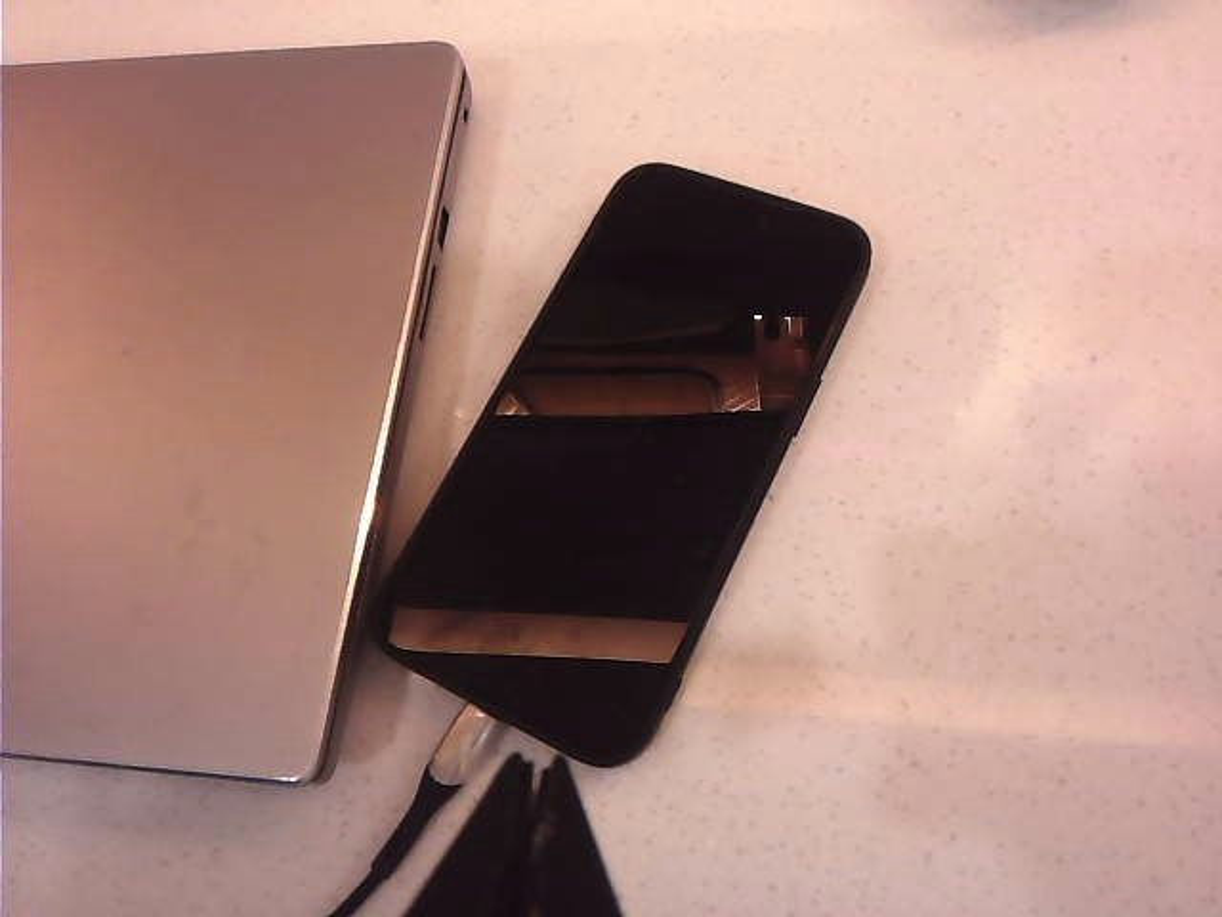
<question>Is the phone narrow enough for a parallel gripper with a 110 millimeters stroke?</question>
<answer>Yes</answer>
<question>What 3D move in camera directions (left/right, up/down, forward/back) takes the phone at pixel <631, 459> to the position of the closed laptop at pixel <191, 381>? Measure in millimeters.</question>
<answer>124 millimeters to the left, 22 millimeters up and 13 millimeters forward</answer>
